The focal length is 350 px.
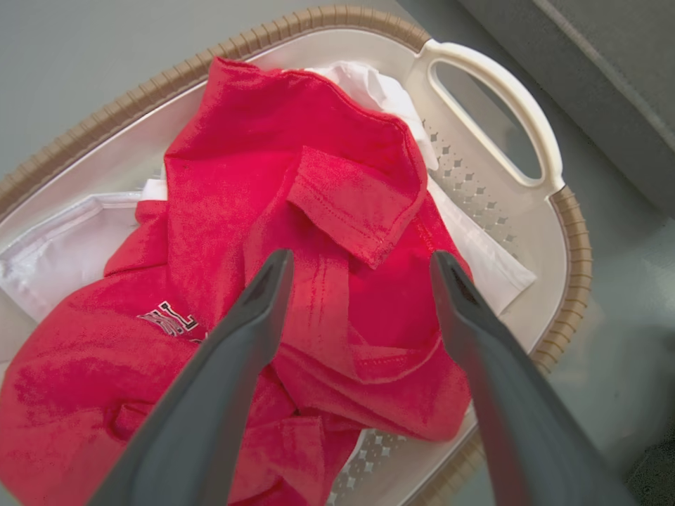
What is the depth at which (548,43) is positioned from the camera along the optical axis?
0.911ft

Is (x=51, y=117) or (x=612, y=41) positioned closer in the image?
(x=612, y=41)

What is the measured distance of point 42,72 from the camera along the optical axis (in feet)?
1.056

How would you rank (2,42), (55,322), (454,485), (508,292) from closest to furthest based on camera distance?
(454,485) < (55,322) < (508,292) < (2,42)

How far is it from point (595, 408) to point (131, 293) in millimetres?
424

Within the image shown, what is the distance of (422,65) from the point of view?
203 mm

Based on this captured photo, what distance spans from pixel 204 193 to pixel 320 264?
3.42 inches

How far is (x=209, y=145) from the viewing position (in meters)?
0.202

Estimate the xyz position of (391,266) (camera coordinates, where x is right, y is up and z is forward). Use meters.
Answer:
(0.030, -0.007, 0.188)

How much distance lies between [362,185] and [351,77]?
88 mm

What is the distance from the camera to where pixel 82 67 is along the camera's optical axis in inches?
12.91

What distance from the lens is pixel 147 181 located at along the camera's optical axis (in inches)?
7.94

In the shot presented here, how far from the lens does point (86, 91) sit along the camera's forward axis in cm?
32.4

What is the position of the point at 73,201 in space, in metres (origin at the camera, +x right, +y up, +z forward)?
(-0.142, 0.028, 0.184)

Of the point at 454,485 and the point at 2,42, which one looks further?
the point at 2,42

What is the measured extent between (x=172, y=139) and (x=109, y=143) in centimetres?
3.4

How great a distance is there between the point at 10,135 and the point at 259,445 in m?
0.362

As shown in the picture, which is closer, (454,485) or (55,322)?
(454,485)

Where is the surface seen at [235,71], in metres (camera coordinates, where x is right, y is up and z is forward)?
(-0.053, 0.095, 0.175)

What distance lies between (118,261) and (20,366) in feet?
0.224

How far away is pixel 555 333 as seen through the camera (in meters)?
0.170

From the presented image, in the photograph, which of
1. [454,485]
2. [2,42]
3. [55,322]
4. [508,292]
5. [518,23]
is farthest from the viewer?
[2,42]

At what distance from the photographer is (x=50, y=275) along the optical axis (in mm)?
183
